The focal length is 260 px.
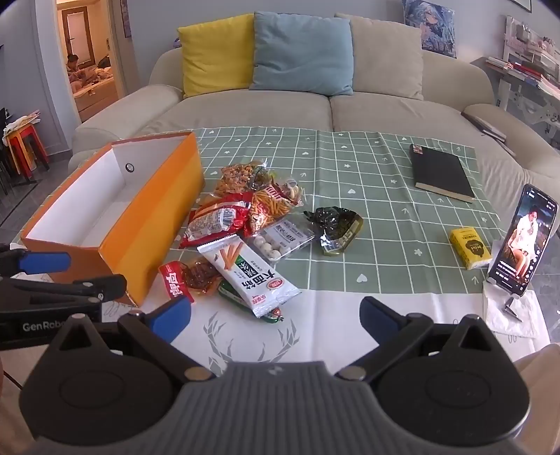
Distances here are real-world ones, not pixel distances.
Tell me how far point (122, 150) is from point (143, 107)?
64.3cm

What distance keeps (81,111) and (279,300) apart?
364.9cm

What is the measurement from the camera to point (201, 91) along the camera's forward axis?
1069 millimetres

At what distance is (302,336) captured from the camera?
0.276 meters

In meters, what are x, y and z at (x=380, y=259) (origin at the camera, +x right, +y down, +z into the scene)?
(0.148, 0.033, 0.349)

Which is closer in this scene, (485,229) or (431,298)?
(431,298)

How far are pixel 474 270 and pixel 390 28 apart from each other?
114.3 cm

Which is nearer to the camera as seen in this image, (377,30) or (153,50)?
(377,30)

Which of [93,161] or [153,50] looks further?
[153,50]

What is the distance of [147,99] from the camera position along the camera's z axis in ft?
3.208

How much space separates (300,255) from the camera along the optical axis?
36.3 centimetres

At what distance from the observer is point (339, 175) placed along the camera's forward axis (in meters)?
0.504

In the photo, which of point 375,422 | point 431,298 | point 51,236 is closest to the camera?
point 375,422

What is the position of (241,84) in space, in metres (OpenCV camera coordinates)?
(-0.154, -0.685, 1.041)

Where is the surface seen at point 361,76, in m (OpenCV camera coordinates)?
(0.365, -0.679, 0.929)

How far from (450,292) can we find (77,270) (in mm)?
493

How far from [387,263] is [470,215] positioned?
24.4cm

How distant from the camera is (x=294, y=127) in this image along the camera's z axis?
0.706 m

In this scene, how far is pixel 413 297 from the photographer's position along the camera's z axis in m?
0.300

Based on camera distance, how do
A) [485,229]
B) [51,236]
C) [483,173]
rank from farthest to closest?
[483,173] > [485,229] > [51,236]

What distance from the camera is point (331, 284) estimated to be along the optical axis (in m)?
0.326

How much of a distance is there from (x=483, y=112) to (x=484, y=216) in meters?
0.937

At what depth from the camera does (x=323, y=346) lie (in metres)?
0.267
